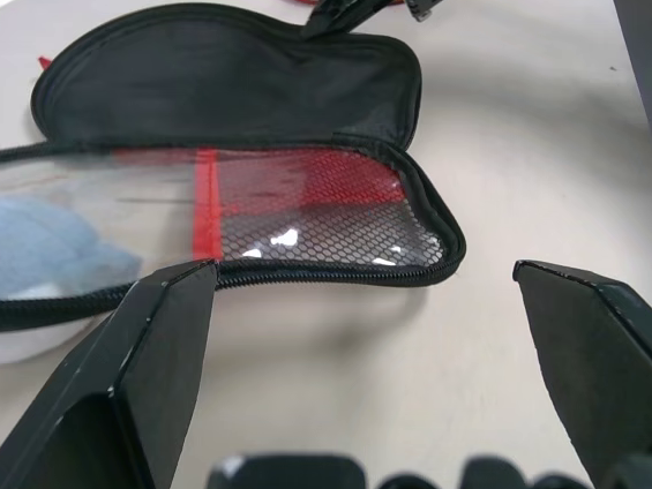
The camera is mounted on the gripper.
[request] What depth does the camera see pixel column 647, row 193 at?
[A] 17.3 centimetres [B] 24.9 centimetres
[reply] B
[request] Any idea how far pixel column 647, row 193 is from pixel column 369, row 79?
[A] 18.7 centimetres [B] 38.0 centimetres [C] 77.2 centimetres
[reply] A
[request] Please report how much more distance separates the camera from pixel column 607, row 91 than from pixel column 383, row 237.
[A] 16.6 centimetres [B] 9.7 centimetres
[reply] B
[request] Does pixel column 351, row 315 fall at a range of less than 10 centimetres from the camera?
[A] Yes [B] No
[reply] B
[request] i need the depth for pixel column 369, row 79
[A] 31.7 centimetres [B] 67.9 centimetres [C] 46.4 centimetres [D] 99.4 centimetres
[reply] A
